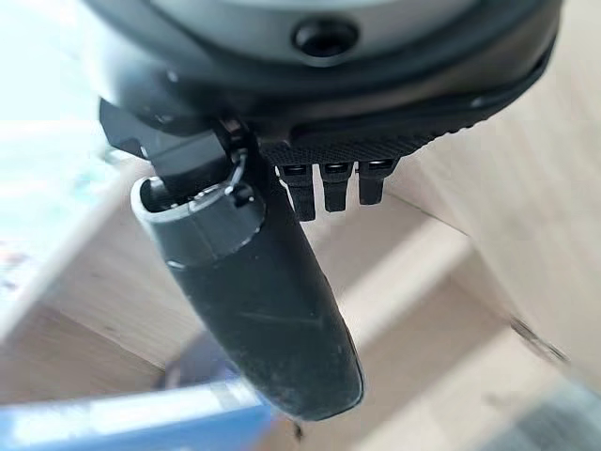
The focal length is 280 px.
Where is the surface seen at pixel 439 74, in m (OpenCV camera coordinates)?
(0.023, -0.027, 0.047)

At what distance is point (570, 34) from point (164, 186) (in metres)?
0.180

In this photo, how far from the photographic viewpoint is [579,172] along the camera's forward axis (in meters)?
0.171

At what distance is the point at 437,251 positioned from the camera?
33.0 centimetres

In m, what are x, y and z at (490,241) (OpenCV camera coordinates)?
(0.204, 0.007, 0.306)

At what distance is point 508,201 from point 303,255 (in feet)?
0.799

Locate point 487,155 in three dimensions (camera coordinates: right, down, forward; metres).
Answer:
(0.145, -0.062, 0.220)

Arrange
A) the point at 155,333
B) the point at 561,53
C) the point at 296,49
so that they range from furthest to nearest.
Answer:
the point at 155,333 → the point at 561,53 → the point at 296,49

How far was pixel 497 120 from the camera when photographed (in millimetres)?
189

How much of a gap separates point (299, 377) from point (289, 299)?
0.091 ft

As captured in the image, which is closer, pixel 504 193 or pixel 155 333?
pixel 504 193

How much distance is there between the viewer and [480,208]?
27.7cm

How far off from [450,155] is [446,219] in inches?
4.34

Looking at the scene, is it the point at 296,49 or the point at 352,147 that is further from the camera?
the point at 352,147

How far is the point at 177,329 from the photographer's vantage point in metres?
0.587

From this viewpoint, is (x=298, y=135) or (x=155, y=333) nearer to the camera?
(x=298, y=135)

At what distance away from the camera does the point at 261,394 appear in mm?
85

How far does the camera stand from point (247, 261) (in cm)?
6.7

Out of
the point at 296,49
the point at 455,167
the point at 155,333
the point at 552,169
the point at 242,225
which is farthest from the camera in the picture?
the point at 155,333

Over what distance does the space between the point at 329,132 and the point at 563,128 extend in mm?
178

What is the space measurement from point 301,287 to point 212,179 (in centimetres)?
3.4

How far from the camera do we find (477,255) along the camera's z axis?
34.6 centimetres

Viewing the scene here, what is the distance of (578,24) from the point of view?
0.118m
